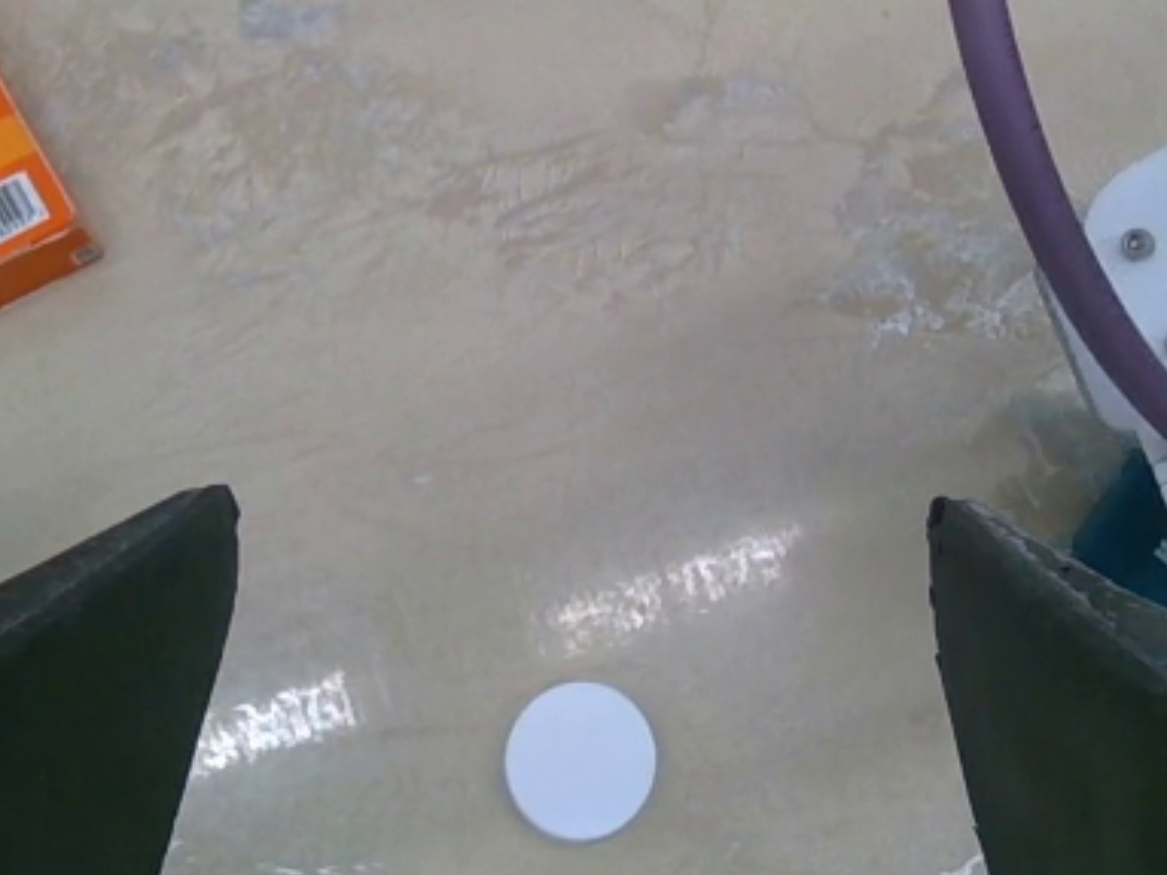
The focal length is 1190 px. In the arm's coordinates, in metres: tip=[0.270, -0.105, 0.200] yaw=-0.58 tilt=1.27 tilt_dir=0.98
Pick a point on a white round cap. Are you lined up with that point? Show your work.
White round cap: pixel (580, 760)
Spot straight below the gripper: (581, 705)
Offset right in the picture: about 0.000 m
Offset up in the picture: about -0.014 m
Picture right, in the arm's axes = (cos(yaw), sin(yaw)) = (cos(-0.58), sin(-0.58)) = (0.836, -0.548)
Picture up, in the arm's axes = (-sin(yaw), cos(yaw)) = (0.548, 0.836)
Move = offset right * picture right + offset up * picture up = 0.000 * (0.836, -0.548) + (-0.014) * (0.548, 0.836) = (-0.008, -0.012) m
New position = tip + move = (0.270, -0.105) + (-0.008, -0.012) = (0.262, -0.117) m
Distance to move = sqrt((-0.008)^2 + (-0.012)^2) = 0.014 m
Lined up (within 0.02 m)? 0.014 < 0.02, so yes
